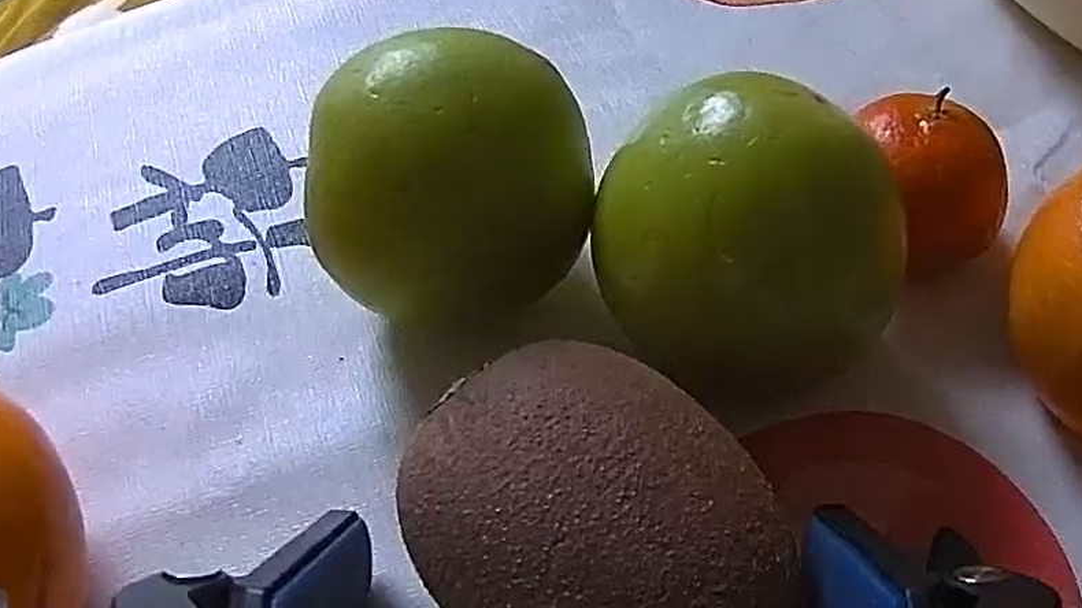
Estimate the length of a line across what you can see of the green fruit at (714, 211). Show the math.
Physical size ≈ 5.2 cm
Edge pixels: (626, 141), (873, 339)
Size in pixels = √((873 - 626)² + (339 - 141)²) = 317 px
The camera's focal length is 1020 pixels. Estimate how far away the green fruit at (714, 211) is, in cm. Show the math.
Distance = focal length · physical size / size in pixels = 1020 · 5.2 / 317 = 16.7 cm
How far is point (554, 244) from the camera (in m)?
0.174
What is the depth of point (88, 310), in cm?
19.7
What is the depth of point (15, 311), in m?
0.198
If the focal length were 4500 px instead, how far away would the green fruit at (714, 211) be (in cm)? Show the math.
Distance = focal length · physical size / size in pixels = 4500 · 5.2 / 317 = 73.8 cm
